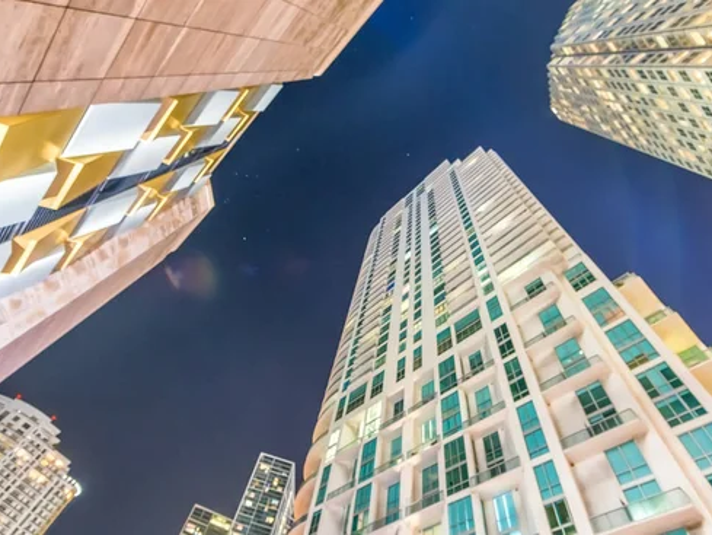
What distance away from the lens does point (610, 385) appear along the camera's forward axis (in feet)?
77.4

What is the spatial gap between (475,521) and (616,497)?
633cm

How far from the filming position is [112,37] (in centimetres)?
677

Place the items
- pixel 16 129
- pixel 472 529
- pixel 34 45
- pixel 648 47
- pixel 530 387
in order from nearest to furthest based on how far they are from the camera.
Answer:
pixel 34 45 → pixel 16 129 → pixel 472 529 → pixel 530 387 → pixel 648 47

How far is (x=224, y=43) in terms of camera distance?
33.1 ft

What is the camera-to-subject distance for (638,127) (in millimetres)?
71996

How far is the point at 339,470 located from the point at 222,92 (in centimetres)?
2760

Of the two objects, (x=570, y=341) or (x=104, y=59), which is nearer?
(x=104, y=59)

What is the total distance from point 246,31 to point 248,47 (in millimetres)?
863

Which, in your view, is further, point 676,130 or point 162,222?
point 676,130

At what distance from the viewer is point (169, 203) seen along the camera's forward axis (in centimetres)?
2101

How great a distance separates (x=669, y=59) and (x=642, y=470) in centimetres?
5730

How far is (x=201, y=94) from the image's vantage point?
13265 mm

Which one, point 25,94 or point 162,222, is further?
point 162,222

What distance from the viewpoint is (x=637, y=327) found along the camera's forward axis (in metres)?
26.3

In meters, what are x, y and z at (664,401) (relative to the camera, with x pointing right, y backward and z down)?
(15.32, -21.39, 6.66)

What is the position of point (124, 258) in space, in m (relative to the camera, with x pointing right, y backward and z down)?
(-10.15, -19.07, -0.37)

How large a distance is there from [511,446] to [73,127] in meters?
24.2

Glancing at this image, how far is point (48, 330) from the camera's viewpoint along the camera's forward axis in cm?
1947

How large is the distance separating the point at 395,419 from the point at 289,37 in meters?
26.3

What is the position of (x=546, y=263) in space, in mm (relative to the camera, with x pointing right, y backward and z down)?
(15378, -34787, -327)

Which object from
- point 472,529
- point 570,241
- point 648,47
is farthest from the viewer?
point 648,47

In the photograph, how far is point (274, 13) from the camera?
432 inches
